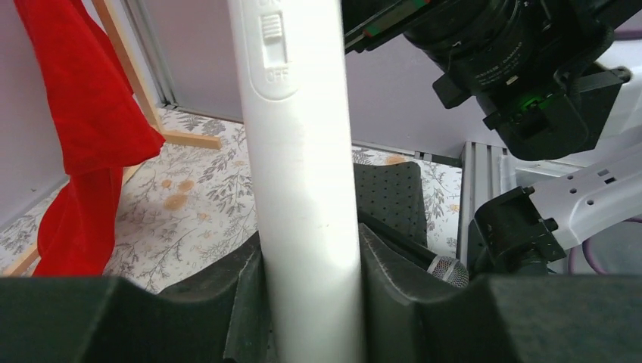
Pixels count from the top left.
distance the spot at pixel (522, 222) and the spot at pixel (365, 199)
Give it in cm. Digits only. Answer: 24.4
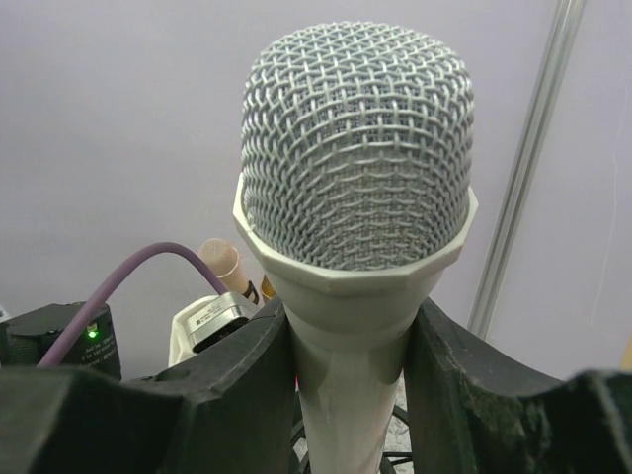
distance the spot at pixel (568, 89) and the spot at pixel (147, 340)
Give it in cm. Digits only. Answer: 83.5
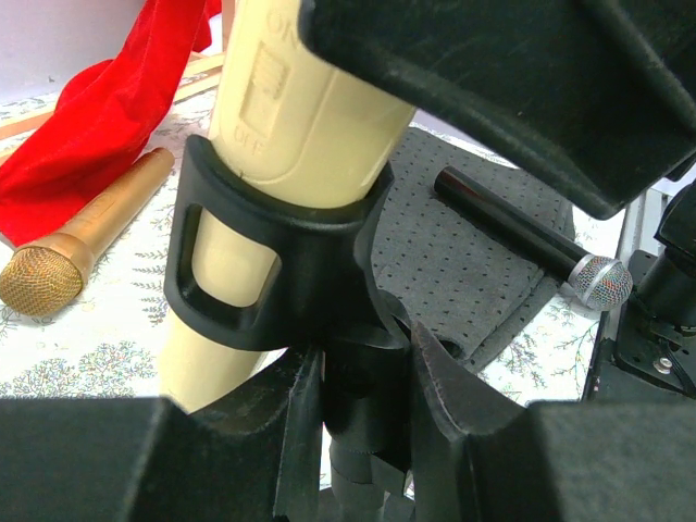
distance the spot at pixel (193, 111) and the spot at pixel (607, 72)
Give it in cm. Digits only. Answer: 64.1
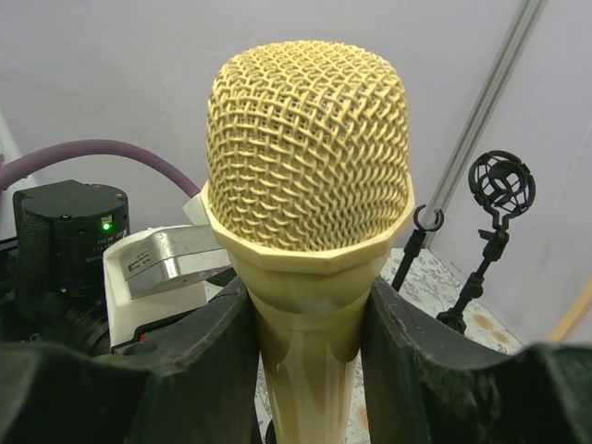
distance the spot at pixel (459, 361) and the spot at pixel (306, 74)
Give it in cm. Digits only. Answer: 5.7
